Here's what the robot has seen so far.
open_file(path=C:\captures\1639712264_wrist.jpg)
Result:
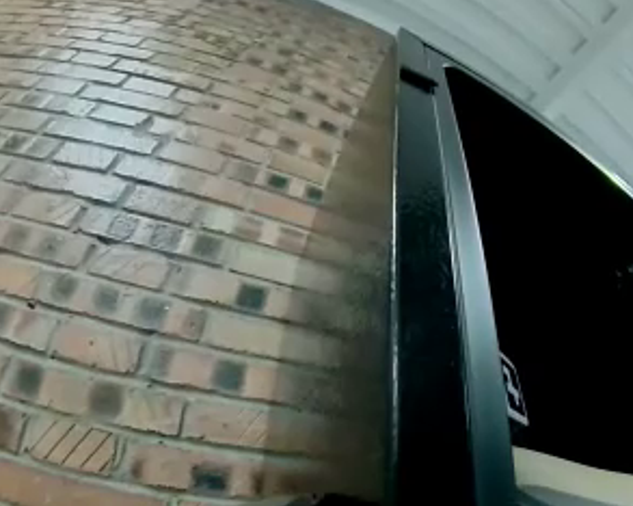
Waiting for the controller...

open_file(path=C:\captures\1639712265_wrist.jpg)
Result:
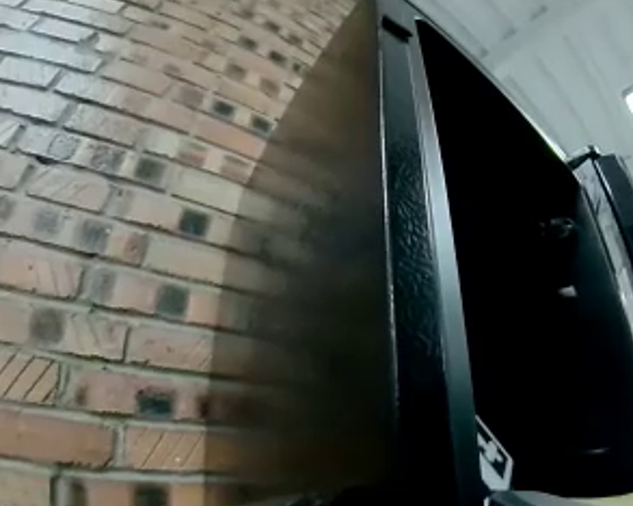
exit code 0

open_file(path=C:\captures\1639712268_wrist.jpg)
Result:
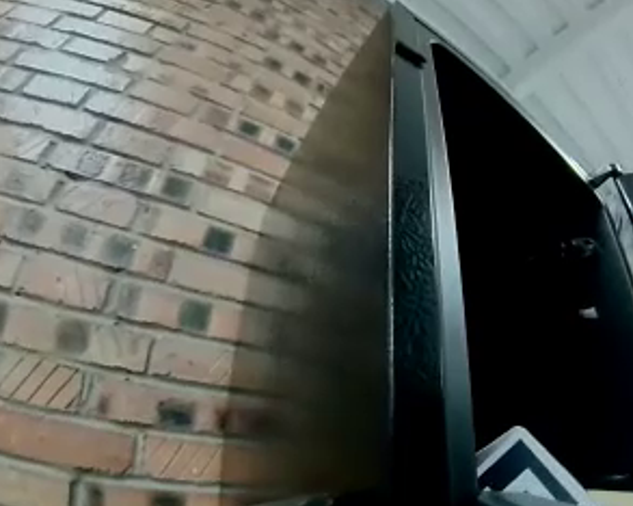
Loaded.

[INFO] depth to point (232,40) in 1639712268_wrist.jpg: 719 millimeters
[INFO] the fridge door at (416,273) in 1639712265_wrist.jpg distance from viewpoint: 112 millimeters
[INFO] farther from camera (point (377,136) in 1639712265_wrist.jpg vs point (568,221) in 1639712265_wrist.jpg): point (568,221) in 1639712265_wrist.jpg
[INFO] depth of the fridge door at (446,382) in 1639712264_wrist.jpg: 78 millimeters
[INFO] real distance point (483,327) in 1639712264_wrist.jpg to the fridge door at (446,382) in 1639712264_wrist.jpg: 23 millimeters
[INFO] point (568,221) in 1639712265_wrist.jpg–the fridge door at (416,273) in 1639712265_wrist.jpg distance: 366 millimeters
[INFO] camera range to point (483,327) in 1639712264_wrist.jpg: 89 millimeters
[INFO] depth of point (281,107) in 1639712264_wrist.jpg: 763 millimeters
